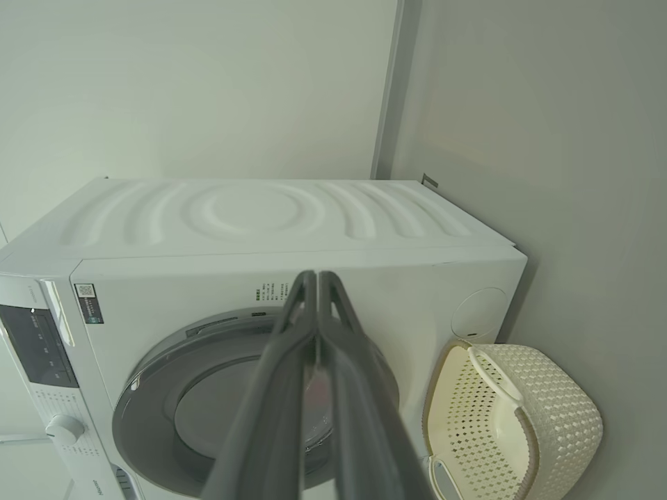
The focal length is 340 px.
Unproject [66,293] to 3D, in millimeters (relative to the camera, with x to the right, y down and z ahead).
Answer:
(-347, 56, 413)

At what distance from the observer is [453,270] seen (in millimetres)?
537

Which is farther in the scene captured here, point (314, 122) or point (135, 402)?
point (314, 122)

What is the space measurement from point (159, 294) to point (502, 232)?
1.956ft

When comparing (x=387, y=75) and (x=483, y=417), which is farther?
(x=387, y=75)

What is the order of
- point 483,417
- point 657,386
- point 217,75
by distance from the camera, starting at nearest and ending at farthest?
point 657,386 < point 483,417 < point 217,75

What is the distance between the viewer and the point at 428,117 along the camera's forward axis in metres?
0.943

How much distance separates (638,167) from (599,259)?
12.1cm

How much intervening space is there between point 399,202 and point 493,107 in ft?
0.811

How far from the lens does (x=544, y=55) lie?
58.9cm

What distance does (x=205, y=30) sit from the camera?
2.671 feet

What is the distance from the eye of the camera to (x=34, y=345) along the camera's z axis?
436 mm

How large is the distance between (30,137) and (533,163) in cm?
108.8

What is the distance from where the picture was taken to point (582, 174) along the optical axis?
0.517m

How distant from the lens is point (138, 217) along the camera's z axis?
578 mm

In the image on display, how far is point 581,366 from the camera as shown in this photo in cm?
49.5

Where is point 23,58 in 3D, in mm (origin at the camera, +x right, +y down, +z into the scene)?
(-696, -434, 728)

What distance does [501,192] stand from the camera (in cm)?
67.5

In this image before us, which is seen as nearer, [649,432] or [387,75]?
[649,432]

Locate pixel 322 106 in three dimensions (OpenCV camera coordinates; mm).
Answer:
(-33, -384, 950)

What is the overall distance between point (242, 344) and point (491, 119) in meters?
0.627

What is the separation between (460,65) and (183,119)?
2.191 feet

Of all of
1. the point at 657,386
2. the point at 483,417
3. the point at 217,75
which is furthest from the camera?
the point at 217,75
